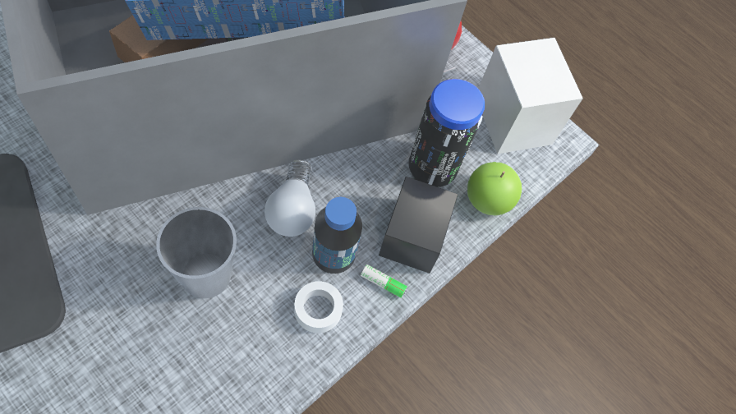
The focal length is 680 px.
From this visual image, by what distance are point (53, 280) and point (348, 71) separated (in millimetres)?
366

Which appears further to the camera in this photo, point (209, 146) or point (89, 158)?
point (209, 146)

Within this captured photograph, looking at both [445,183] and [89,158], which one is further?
[445,183]

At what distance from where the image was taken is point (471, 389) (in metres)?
1.638

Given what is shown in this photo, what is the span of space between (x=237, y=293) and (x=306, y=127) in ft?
0.629

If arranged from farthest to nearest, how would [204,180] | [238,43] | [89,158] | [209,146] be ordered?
[204,180] > [209,146] > [89,158] > [238,43]

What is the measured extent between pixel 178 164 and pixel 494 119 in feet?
1.219

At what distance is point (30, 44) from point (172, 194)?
0.214m

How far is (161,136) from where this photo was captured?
66.3 centimetres

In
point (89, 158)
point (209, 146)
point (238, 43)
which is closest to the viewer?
point (238, 43)

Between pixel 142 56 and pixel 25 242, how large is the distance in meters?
0.242

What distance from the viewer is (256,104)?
671mm

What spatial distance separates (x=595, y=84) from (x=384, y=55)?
5.256 ft

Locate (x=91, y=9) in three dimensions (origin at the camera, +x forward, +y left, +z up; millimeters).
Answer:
(862, 348, 249)

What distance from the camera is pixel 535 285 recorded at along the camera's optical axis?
1.779 m

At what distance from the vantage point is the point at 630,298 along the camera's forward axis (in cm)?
179.2

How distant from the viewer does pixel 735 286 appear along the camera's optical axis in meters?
1.842

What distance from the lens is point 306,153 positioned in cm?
78.9

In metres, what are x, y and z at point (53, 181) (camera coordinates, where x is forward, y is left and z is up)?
(0.754, 0.347, 0.029)

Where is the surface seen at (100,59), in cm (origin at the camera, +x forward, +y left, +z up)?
(82.9, 32.4, 17.9)

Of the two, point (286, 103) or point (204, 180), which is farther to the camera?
point (204, 180)

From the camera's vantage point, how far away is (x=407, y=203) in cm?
72.5

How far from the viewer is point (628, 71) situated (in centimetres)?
214.3
